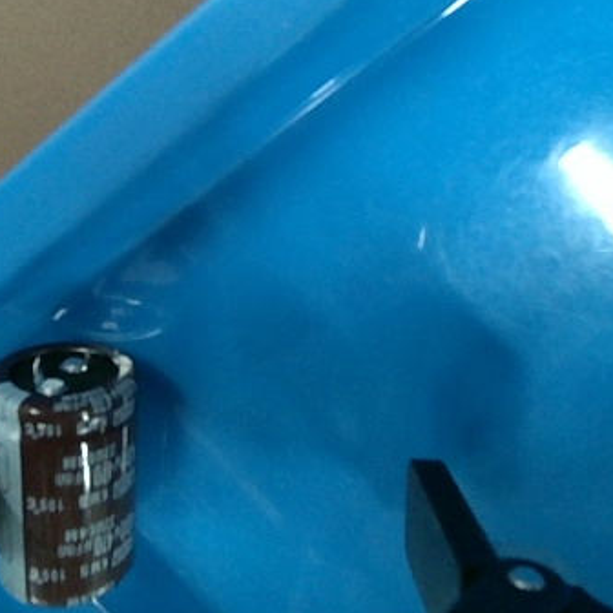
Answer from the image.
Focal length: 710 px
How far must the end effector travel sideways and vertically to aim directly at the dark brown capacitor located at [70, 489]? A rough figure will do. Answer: 23 millimetres to the left and 14 millimetres up
